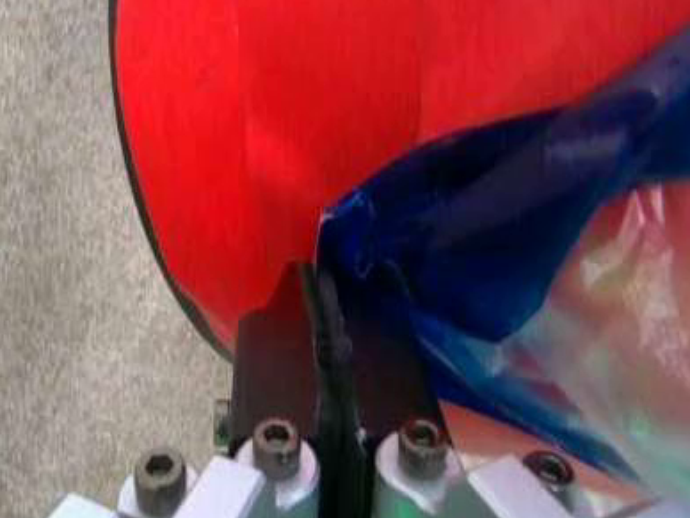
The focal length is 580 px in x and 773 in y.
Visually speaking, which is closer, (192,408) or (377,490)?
(377,490)

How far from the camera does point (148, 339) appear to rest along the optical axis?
36.4cm

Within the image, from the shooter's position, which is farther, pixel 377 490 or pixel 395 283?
pixel 395 283

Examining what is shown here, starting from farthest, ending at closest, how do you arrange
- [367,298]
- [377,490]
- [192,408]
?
[192,408], [367,298], [377,490]

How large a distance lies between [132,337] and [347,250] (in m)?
0.264

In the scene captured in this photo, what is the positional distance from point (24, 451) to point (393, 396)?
266 millimetres

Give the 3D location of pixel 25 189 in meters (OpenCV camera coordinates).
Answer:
(-0.188, -0.031, 0.318)

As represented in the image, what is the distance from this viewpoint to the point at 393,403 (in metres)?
0.100

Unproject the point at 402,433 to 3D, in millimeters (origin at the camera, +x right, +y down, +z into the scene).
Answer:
(9, 20, 89)

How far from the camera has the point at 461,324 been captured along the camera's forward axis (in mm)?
131

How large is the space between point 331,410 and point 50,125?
12.23 inches

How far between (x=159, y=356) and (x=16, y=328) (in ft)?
0.307

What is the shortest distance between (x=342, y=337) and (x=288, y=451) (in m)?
0.032

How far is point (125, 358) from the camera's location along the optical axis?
348mm

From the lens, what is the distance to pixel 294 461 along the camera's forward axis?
0.276 feet

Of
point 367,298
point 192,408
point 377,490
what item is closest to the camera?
point 377,490

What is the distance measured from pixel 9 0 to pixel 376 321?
326 mm

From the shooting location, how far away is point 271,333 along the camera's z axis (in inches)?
4.48

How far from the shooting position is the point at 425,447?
8.7 cm

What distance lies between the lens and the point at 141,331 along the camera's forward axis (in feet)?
1.184

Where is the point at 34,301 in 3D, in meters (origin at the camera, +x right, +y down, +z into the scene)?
(-0.178, 0.018, 0.309)

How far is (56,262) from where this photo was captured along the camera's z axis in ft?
1.062
